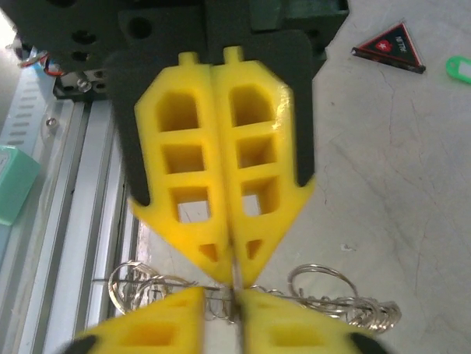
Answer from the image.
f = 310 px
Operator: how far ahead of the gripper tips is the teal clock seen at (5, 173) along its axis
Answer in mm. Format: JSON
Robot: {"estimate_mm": 155}
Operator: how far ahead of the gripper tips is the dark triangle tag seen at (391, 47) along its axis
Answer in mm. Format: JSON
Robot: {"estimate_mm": 264}
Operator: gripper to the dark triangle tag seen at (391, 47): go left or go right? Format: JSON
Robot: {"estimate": "right"}
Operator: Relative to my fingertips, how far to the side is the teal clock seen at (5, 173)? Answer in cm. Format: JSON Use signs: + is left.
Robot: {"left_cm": 17.4}
